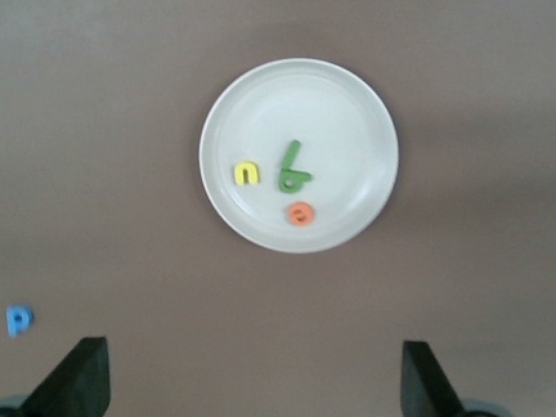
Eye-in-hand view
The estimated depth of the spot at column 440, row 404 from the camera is 4.6 inches.
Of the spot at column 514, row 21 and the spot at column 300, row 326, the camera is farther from the spot at column 300, row 326.
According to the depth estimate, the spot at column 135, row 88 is 19.8 inches from the camera.
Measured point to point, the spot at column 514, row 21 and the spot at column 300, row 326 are 15.6 inches apart.
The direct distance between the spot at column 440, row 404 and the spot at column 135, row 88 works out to 18.1 inches.
